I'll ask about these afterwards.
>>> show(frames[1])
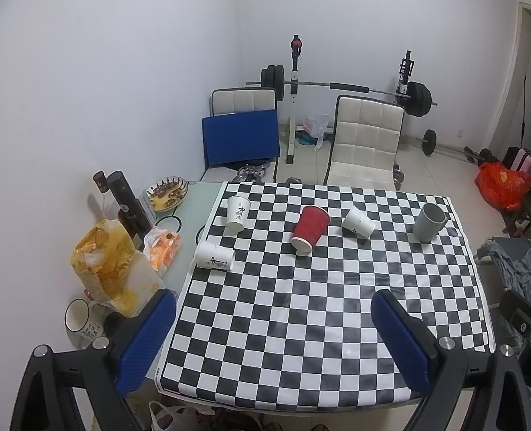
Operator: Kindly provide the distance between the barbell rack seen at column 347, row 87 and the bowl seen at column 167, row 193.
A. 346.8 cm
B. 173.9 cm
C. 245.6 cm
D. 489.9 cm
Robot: B
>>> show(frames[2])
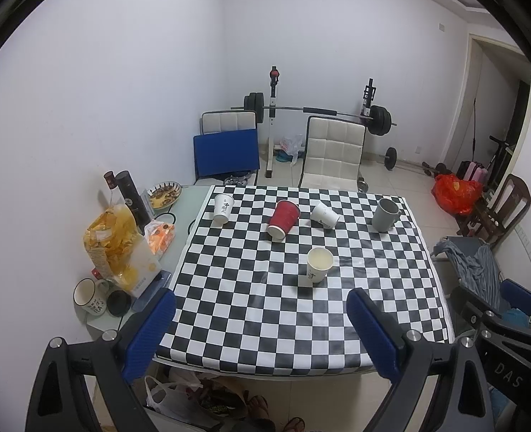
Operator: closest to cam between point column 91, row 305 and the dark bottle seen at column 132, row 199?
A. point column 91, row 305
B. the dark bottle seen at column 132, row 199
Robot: A
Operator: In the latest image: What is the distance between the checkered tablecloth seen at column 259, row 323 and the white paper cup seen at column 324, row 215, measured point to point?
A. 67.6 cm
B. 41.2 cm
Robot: B
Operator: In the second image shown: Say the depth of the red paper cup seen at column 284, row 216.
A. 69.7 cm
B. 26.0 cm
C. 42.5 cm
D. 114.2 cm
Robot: A
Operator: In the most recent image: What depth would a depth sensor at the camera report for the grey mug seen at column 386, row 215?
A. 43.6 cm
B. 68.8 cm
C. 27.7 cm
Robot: B
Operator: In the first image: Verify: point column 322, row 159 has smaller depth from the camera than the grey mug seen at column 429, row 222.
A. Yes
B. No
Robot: B
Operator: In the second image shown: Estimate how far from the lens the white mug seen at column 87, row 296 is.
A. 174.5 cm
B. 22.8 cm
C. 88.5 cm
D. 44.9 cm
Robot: D
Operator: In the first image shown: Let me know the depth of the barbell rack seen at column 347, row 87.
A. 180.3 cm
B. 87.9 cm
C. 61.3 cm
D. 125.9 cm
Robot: A
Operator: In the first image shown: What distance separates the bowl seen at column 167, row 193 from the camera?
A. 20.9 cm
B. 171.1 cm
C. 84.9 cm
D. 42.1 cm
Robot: C
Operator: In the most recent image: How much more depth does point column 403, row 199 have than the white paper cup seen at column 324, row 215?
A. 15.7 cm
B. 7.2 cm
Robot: A
